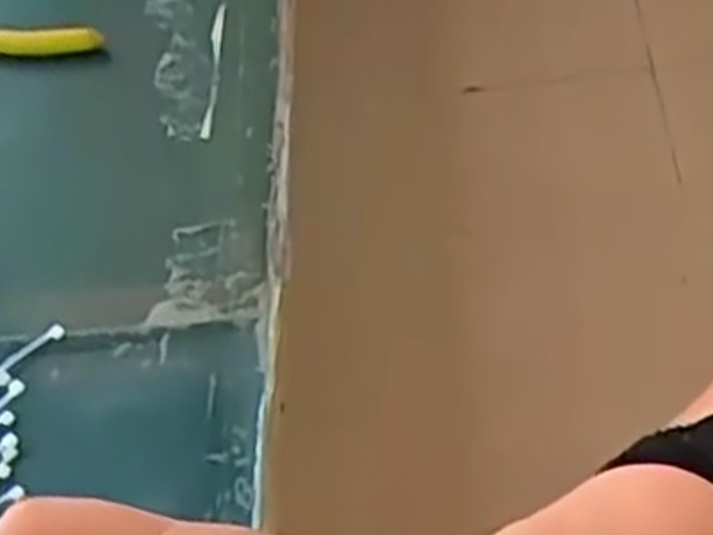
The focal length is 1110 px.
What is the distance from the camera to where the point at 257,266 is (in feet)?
1.45

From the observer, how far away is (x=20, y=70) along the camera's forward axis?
53.0 cm

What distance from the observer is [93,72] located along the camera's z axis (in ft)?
1.72

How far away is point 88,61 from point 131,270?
12.4cm

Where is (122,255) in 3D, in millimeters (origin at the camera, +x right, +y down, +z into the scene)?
(-92, -5, 462)

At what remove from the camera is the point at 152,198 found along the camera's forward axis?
473mm

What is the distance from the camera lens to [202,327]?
1.412ft

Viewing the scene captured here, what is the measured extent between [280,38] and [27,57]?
0.12 metres

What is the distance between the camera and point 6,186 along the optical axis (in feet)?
1.60

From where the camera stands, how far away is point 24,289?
0.45m

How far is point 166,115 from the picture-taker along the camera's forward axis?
19.50 inches

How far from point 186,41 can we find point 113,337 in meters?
0.15

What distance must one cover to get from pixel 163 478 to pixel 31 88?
21.1 centimetres

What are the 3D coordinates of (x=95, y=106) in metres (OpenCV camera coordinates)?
(-0.114, -0.072, 0.513)

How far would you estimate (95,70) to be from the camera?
526 millimetres

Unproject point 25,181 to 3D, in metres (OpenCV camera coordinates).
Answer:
(-0.136, -0.036, 0.490)

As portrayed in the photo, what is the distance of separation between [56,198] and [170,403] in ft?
0.39
